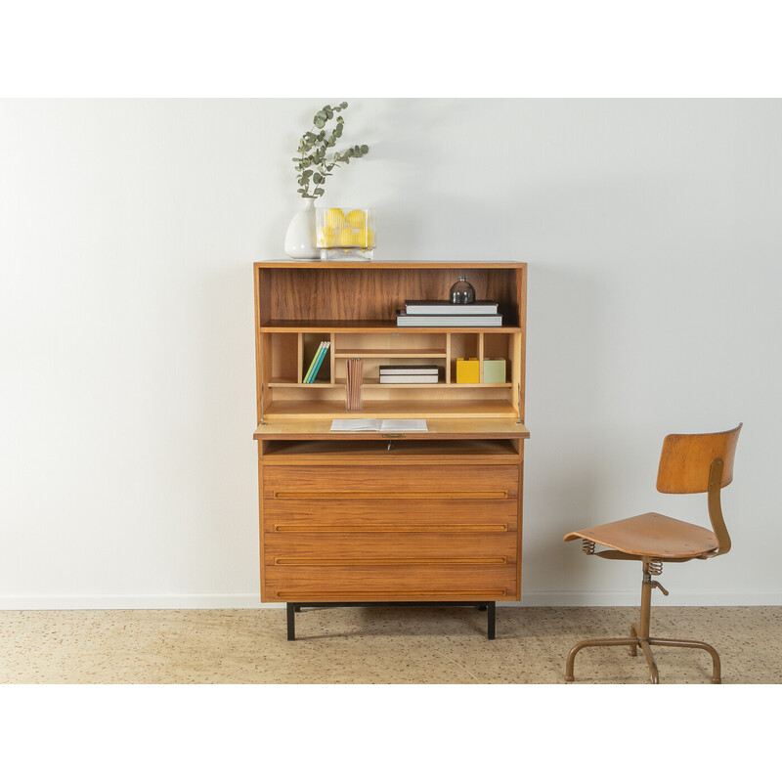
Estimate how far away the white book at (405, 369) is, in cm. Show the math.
Edge pixels: (379, 369), (438, 369)
Physical size ≈ 27.5 cm
Size in the image = 438 - 379 = 59 px
Focal length ≈ 860 px
Distance = focal length × physical size / size in the image = 860 × 27.5 / 59 = 400.8 cm
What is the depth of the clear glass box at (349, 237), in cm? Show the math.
Edge pixels: (315, 234), (375, 234)
Physical size ≈ 26.5 cm
Size in the image = 375 - 315 = 60 px
Distance = focal length × physical size / size in the image = 860 × 26.5 / 60 = 379.8 cm
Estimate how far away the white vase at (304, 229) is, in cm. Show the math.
Edge pixels: (303, 197), (308, 260)
Physical size ≈ 28.0 cm
Size in the image = √((308 - 303)² + (260 - 197)²) = 63 px
Distance = focal length × physical size / size in the image = 860 × 28.0 / 63 = 382.2 cm
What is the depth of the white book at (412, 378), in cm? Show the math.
Edge pixels: (379, 379), (438, 379)
Physical size ≈ 27.5 cm
Size in the image = 438 - 379 = 59 px
Distance = focal length × physical size / size in the image = 860 × 27.5 / 59 = 400.8 cm
